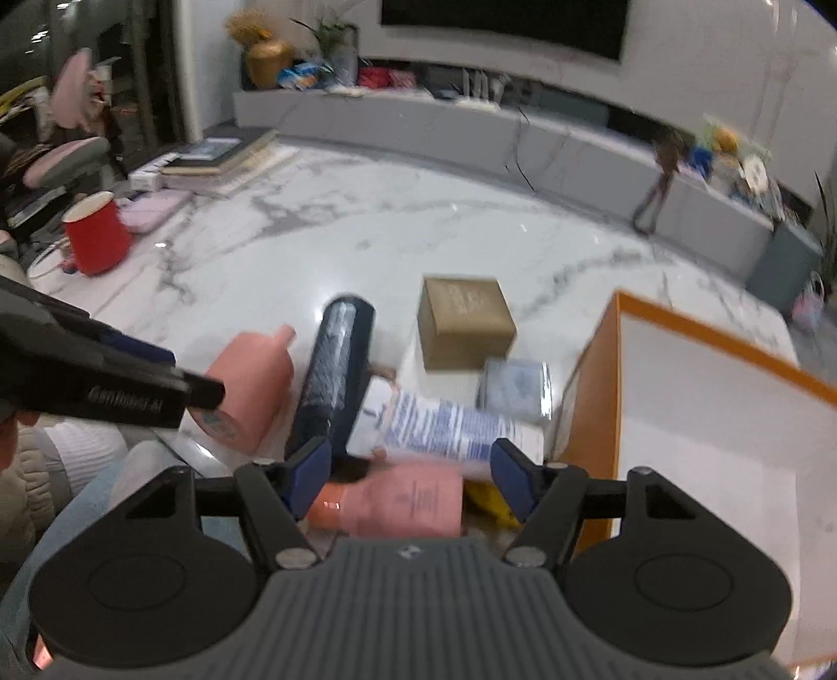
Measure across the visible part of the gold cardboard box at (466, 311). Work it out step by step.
Real size ≈ 6.7 cm
Edge pixels: (466, 279), (467, 369)
Apparent size = √((467 - 466)² + (369 - 279)²) = 90 px
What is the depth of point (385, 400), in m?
0.245
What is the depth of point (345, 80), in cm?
184.6
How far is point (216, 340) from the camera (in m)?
0.338
